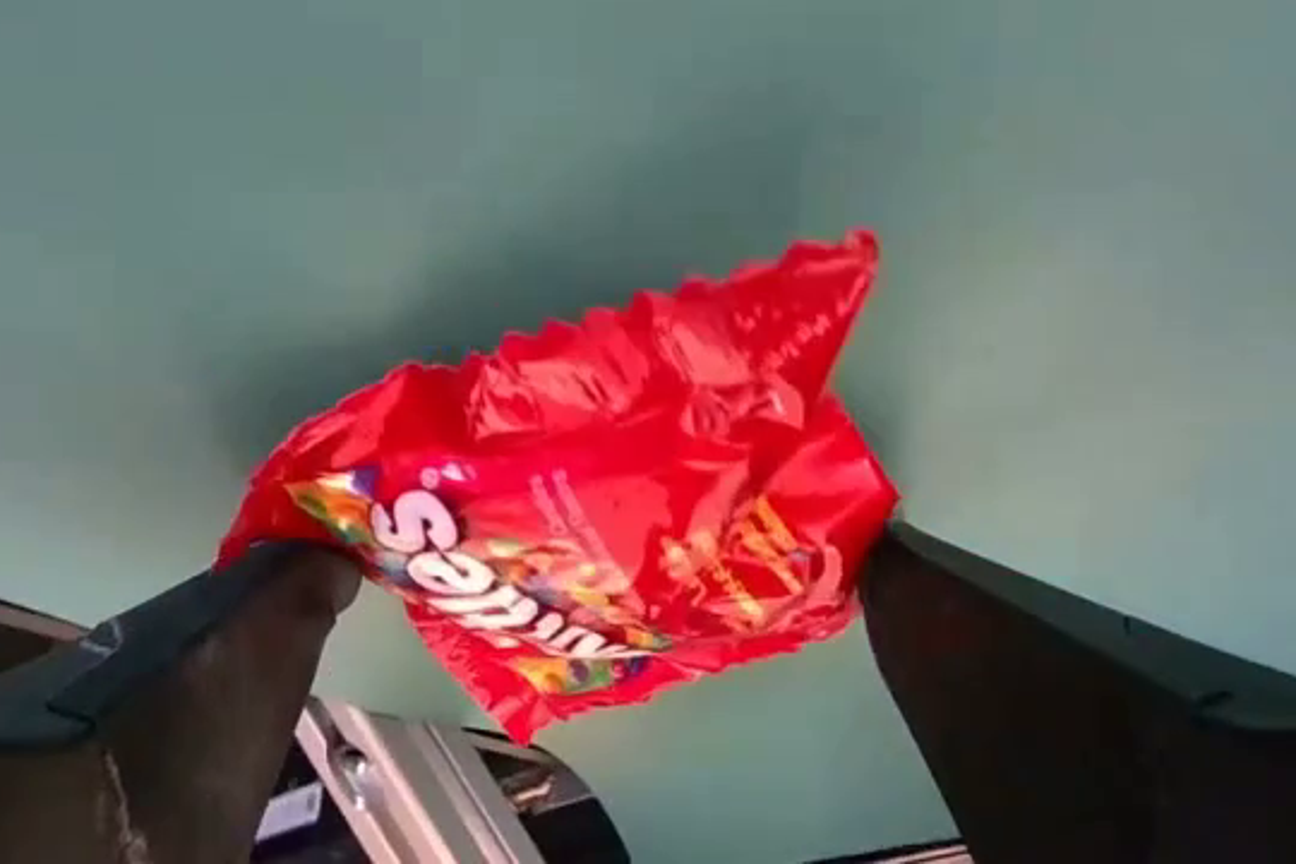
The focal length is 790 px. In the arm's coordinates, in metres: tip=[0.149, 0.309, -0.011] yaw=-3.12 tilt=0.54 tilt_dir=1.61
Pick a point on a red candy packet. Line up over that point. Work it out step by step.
Red candy packet: at (586, 565)
Going straight down, the gripper lands at: (611, 564)
Offset right in the picture ≈ -0.005 m
Offset up in the picture ≈ 0.018 m
Picture right, in the arm's axes = (cos(yaw), sin(yaw)) = (cos(-3.12), sin(-3.12)) = (-1.000, -0.022)
Picture up, in the arm's axes = (-sin(yaw), cos(yaw)) = (0.022, -1.000)
Move = offset right × picture right + offset up × picture up = -0.005 × (-1.000, -0.022) + 0.018 × (0.022, -1.000) = (0.005, -0.018) m
Target = tip + move = (0.149, 0.309) + (0.005, -0.018) = (0.154, 0.291) m
Distance to move = √(0.005² + (-0.018)²) = 0.019 m
Lined up before moving (within 0.02 m)? 0.019 < 0.02, so yes
